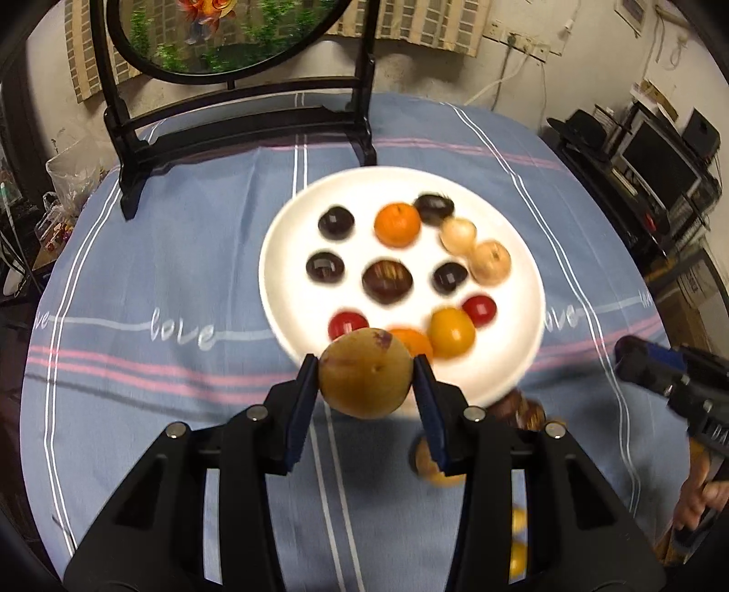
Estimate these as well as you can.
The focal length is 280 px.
> How far does the camera sit from the blue cloth @ column 182, row 255, in metres? Roughly is fine.
The camera is 0.24 meters from the blue cloth @ column 182, row 255.
> How far does the camera sit from the big tan fruit @ column 365, row 374, in metres? Roughly is fine.
The camera is 0.10 meters from the big tan fruit @ column 365, row 374.
> How far does the camera sit from the white plate @ column 291, row 237, in metres? Roughly is fine.
The camera is 0.24 meters from the white plate @ column 291, row 237.
> How far does the camera sit from the spot at pixel column 550, row 347, in metres? Roughly is fine.
The camera is 0.23 meters from the spot at pixel column 550, row 347.
> How far does the camera sit from the spot at pixel column 514, row 99, in metres? Roughly is fine.
The camera is 0.86 meters from the spot at pixel column 514, row 99.
> How far does the camera sit from the spot at pixel column 298, row 72, in metres? Roughly is fine.
The camera is 0.73 meters from the spot at pixel column 298, row 72.
